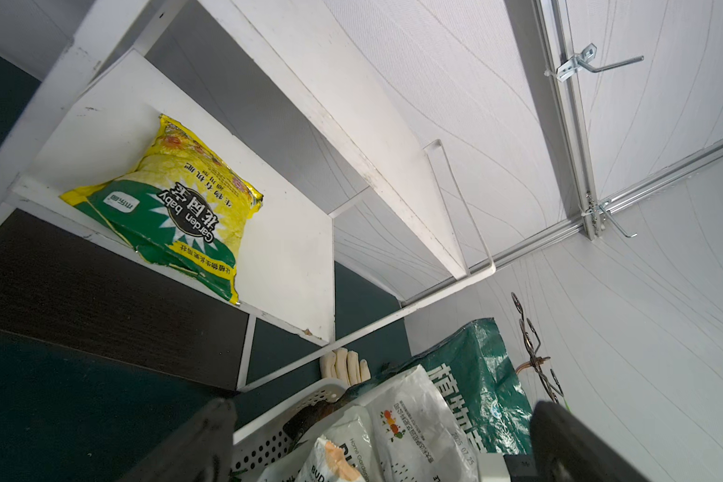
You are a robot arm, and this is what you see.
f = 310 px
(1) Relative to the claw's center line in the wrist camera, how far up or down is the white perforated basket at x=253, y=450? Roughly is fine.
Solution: Down 311 mm.
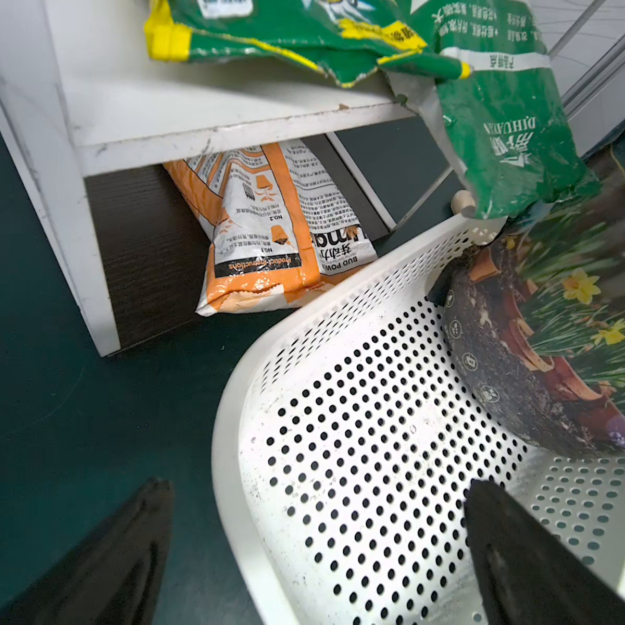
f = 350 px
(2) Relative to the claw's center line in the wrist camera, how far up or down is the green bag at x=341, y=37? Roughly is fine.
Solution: Up 107 mm.
